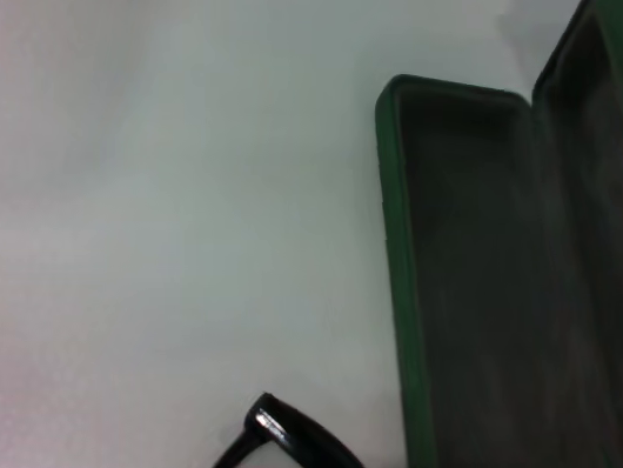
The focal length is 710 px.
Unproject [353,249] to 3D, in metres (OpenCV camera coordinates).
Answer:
(0.015, 0.006, 0.260)

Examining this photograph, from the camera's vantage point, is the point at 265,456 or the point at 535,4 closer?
the point at 265,456

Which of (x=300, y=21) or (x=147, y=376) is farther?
(x=300, y=21)

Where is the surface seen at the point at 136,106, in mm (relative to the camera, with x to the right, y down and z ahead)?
(-62, -45, 255)

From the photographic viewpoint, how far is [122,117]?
9.91 inches

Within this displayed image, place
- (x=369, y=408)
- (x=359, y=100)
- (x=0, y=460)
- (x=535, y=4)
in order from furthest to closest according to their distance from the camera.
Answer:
(x=535, y=4), (x=359, y=100), (x=369, y=408), (x=0, y=460)

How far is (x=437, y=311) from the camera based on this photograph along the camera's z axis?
0.250m

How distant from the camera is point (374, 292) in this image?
0.257 m

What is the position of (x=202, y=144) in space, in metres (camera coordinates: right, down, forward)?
(-0.039, -0.033, 0.257)

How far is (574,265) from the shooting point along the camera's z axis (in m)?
0.263

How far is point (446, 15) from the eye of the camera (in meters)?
0.316

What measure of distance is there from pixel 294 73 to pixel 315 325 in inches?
4.00

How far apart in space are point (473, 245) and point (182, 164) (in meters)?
0.110

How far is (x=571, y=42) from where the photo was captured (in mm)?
254

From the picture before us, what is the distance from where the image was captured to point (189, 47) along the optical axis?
0.888 ft

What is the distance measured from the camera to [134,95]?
0.256 m

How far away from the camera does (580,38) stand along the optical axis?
0.813 feet

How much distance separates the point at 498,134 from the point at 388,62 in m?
0.055

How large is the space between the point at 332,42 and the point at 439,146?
0.063 m

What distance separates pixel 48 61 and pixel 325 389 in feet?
0.486

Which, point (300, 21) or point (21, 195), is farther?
point (300, 21)

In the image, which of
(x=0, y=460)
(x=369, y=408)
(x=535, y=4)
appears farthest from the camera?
(x=535, y=4)

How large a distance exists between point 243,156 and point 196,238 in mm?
37
